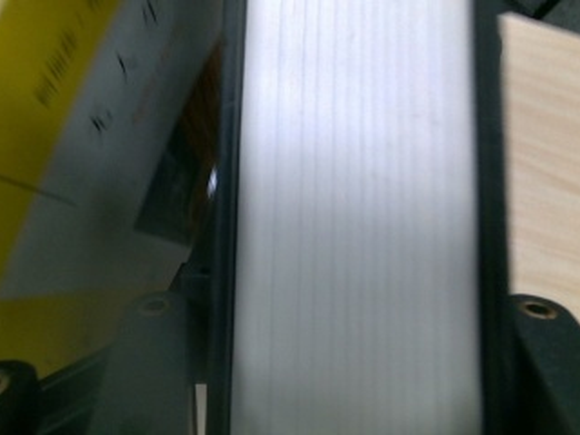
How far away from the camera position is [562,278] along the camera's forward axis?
269 mm

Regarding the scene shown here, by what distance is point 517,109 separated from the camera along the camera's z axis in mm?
279

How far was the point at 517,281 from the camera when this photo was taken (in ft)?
0.87

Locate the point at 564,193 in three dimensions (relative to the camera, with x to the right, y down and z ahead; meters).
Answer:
(0.191, -0.017, 0.275)

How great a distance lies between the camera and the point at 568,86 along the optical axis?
283 mm

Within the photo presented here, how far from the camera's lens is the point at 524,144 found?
0.28 metres

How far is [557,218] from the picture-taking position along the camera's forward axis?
10.73 inches

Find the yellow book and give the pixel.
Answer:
(13,136)

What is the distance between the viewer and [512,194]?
0.27 m

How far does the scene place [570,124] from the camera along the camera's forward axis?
280 millimetres

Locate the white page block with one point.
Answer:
[356, 182]
